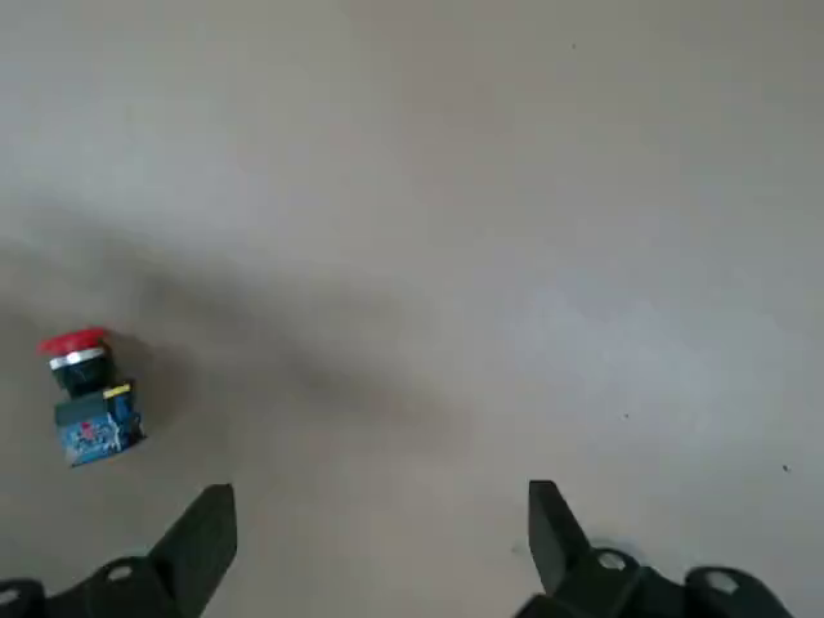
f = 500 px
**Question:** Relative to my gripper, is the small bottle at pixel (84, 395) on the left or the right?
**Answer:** My answer: left.

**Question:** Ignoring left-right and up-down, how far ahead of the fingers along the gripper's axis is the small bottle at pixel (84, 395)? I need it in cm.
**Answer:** I'd say 14.0 cm.

